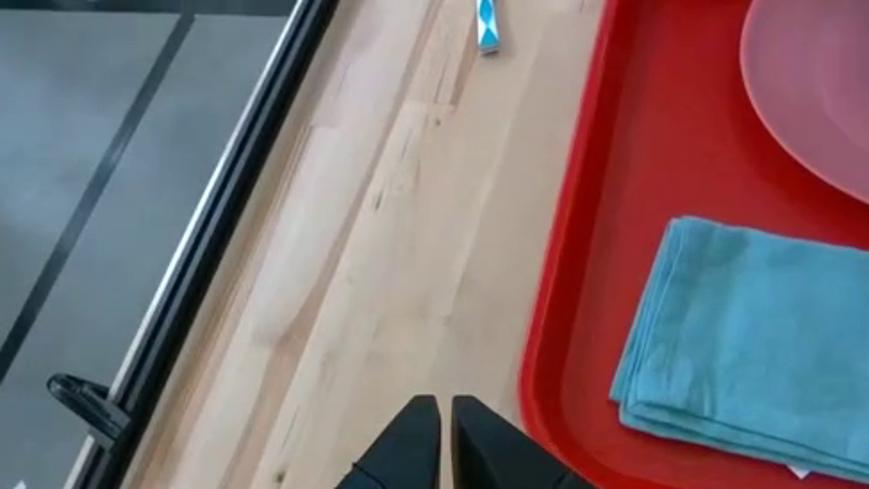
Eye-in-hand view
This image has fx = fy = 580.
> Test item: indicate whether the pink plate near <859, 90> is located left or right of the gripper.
Right.
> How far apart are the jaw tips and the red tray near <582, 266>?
26.1cm.
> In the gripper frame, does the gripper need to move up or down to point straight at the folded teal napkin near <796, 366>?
Down.
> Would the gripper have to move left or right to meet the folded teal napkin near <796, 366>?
Right.
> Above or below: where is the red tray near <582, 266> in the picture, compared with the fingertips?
Above.
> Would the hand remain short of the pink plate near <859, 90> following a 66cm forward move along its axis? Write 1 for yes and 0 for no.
0
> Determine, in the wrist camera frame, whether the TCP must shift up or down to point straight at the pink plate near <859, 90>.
Up.
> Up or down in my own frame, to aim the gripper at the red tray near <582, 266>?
Down.
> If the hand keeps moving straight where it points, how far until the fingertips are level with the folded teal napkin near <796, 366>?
16.8cm.
